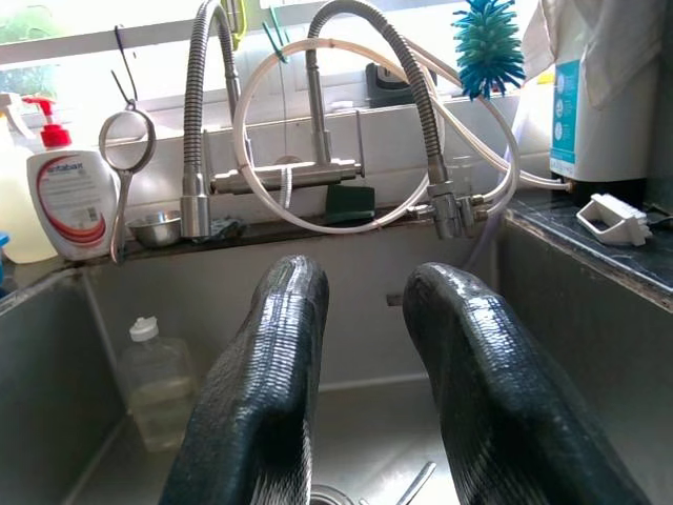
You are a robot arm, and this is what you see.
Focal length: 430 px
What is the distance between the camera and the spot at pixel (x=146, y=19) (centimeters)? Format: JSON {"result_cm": 55}
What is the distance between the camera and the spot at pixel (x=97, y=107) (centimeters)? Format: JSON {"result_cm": 54}
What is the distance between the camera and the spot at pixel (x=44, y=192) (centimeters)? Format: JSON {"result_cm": 48}
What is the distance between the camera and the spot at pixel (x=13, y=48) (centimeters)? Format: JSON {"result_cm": 52}
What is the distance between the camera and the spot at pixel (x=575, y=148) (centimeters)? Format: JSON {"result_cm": 43}
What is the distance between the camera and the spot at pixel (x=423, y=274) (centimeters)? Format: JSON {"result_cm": 10}
